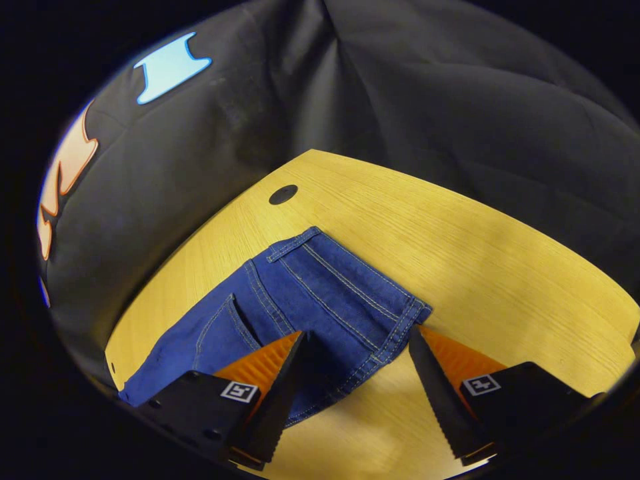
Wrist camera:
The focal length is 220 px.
The z-distance from the camera to the jeans located at (x=310, y=293) is 0.165 m.
The range from the camera to point (x=535, y=273) is 0.094 m.
In camera coordinates, the table located at (x=497, y=267) has a depth of 0.115 m.
From where the picture was taken, point (x=469, y=204) is about 0.164 m away.
